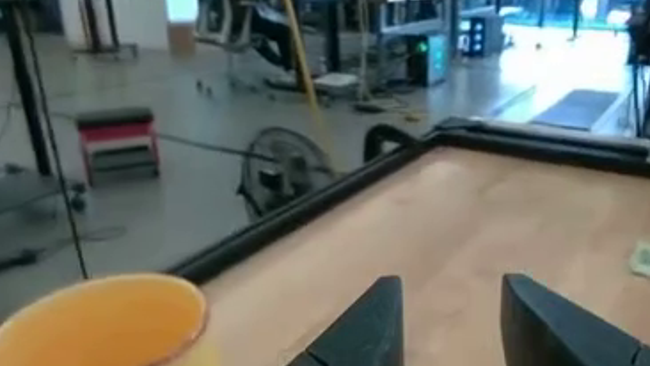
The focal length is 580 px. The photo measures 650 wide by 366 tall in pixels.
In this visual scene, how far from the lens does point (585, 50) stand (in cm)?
440.1

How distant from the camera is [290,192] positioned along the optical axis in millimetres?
1930

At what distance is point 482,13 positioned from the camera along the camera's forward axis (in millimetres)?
4386

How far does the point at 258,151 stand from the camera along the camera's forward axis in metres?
2.071

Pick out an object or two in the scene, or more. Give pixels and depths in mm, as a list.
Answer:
- mug [107, 347]: 284 mm

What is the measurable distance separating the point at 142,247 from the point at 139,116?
3.658ft

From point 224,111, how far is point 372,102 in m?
1.126

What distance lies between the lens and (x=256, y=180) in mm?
2084

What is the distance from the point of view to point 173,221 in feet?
9.449

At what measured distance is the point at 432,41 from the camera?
4.444 meters

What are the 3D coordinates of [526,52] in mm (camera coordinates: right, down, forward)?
(1689, -1095, 4662)

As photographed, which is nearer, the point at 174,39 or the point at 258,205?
the point at 258,205

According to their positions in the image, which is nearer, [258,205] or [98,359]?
[98,359]

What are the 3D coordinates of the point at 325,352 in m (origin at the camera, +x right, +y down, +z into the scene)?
(0.000, 0.022, 0.074)

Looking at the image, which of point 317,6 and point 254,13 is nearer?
point 317,6

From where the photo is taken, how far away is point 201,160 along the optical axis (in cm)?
375.3

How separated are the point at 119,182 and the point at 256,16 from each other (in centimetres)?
204.0

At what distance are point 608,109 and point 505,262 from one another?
3396 millimetres
